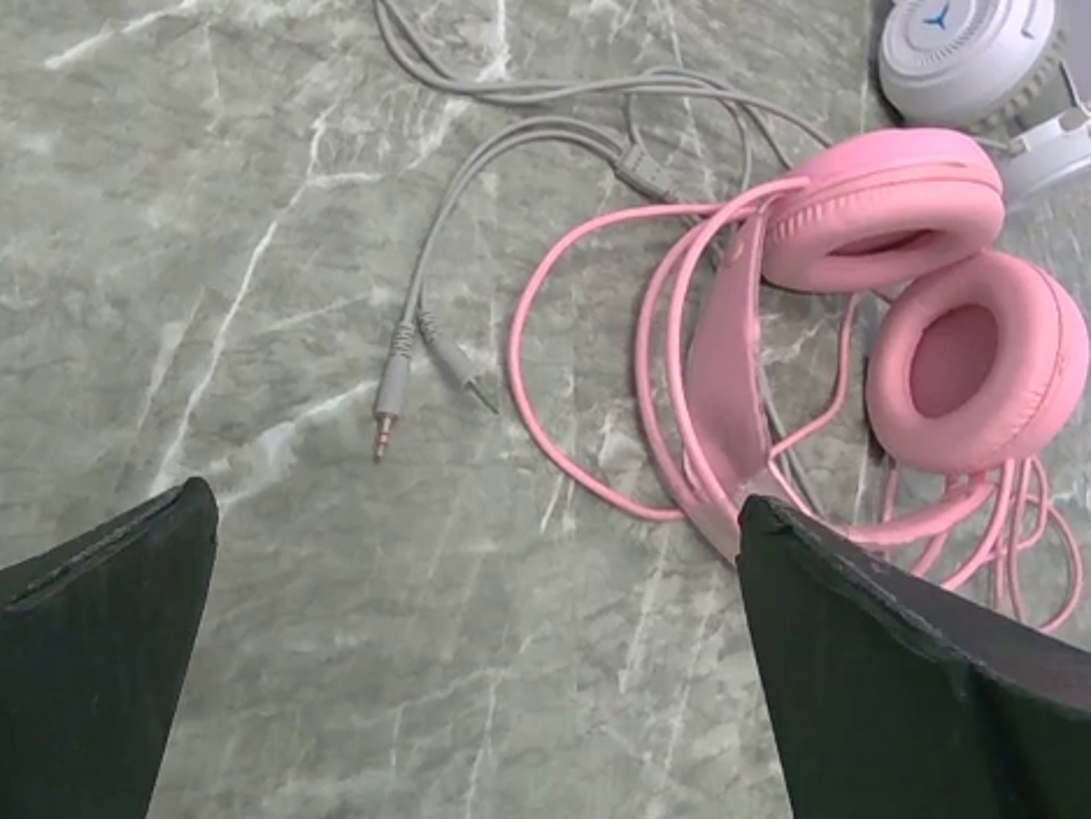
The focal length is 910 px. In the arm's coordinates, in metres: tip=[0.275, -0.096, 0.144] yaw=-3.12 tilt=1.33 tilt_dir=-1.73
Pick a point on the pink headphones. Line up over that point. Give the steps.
Pink headphones: at (975, 373)
Where the gripper would land: (210, 614)
Offset right in the picture ≈ 0.310 m
Offset up in the picture ≈ 0.131 m
Picture right, in the arm's axes = (cos(yaw), sin(yaw)) = (cos(-3.12), sin(-3.12)) = (-1.000, -0.022)
Picture up, in the arm's axes = (-sin(yaw), cos(yaw)) = (0.022, -1.000)
Move = offset right × picture right + offset up × picture up = 0.310 × (-1.000, -0.022) + 0.131 × (0.022, -1.000) = (-0.307, -0.138) m
New position = tip + move = (0.275, -0.096) + (-0.307, -0.138) = (-0.032, -0.234) m
Length of the move = √((-0.307)² + (-0.138)²) = 0.337 m
Already lined up (within 0.02 m)? 0.337 ≥ 0.02, so no
